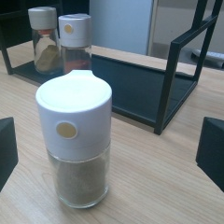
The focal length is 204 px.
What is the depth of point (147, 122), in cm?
31.6
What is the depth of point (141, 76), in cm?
45.6
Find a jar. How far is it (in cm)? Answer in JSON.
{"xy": [77, 144], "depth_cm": 14.6}
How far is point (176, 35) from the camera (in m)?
1.585
